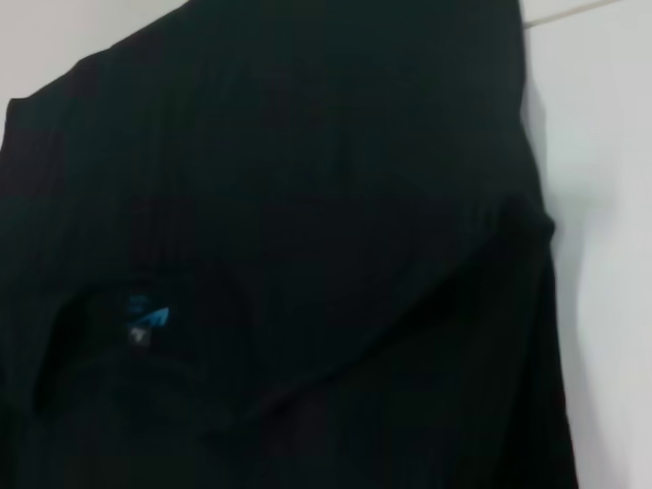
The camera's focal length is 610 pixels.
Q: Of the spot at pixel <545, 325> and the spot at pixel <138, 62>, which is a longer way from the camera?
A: The spot at pixel <138, 62>.
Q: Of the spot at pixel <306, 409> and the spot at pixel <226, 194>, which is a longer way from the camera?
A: The spot at pixel <226, 194>.
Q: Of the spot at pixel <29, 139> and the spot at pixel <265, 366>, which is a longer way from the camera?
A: The spot at pixel <29, 139>.
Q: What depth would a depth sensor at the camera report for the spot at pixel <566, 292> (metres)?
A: 0.274 meters.
